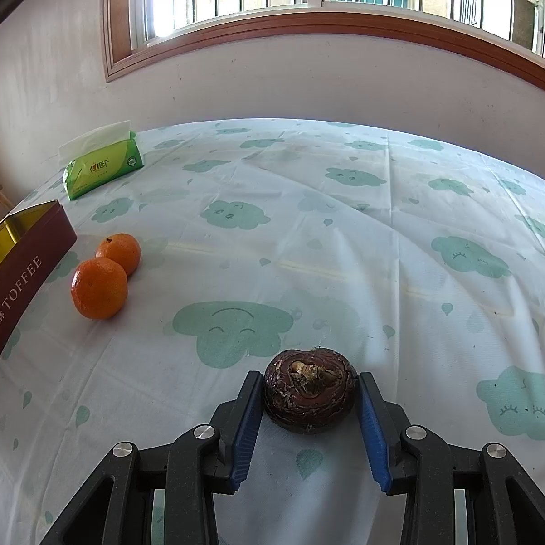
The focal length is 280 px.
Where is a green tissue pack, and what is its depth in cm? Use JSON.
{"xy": [111, 160], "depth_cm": 29.1}
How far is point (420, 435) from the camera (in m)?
0.07
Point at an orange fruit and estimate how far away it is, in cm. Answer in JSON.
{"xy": [99, 287], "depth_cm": 13.2}
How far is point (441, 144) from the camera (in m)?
0.40
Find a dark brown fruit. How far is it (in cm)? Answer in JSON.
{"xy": [310, 389], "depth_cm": 10.2}
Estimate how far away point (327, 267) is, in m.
0.18
